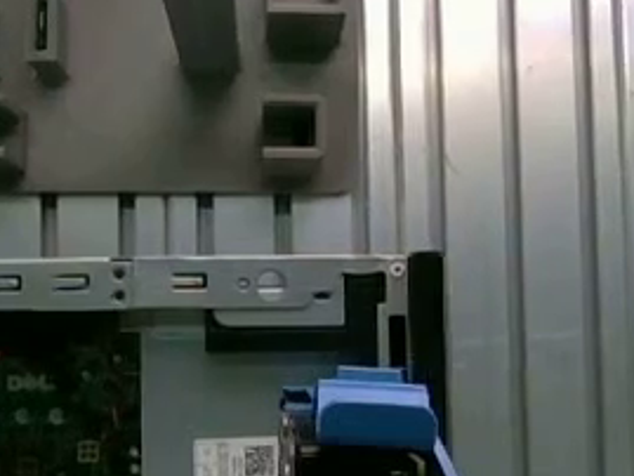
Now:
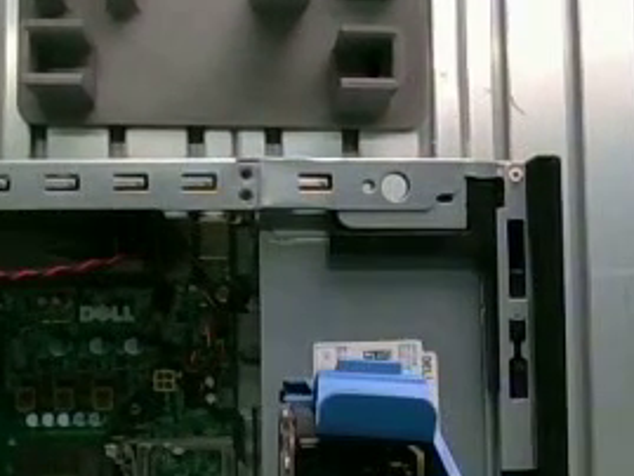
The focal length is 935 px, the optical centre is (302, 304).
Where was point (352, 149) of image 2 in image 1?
[284, 212]
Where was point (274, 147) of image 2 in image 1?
[206, 212]
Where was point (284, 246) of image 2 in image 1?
[165, 341]
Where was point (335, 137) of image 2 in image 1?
[267, 202]
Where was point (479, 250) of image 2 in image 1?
[361, 345]
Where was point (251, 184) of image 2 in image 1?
[124, 284]
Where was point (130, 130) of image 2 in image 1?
[61, 197]
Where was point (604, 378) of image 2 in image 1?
[542, 442]
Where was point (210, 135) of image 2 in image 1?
[142, 201]
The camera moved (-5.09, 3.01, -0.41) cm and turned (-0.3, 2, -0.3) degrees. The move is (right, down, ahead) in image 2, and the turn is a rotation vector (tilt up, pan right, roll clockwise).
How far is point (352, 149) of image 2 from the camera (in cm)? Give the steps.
Match in image 1: (284, 212)
Lens distortion: small
With the camera's turn undone = (284, 212) rotated by (0.3, -2, 0.3) degrees = (252, 207)
Parallax in x = 252 − 352 = -100 px
Pixels from centre = 252 − 302 = -50 px
Depth = (focal length × move right − pixels from centre × move ahead) ÷ parallax = (935 × (-5.09) − (-50) × (-0.41)) ÷ (-100) = (-4759.15 − 20.5) ÷ (-100) = -4779.65 ÷ (-100) = 47.8 cm
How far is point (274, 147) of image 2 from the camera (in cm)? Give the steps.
Match in image 1: (206, 212)
Lens distortion: small
With the camera's turn undone = (206, 212) rotated by (0.3, -2, 0.3) degrees = (173, 206)
Parallax in x = 173 − 274 = -101 px
Pixels from centre = 173 − 302 = -129 px
Depth = (focal length × move right − pixels from centre × move ahead) ÷ parallax = (935 × (-5.09) − (-129) × (-0.41)) ÷ (-101) = (-4759.15 − 52.89) ÷ (-101) = -4812.04 ÷ (-101) = 47.6 cm
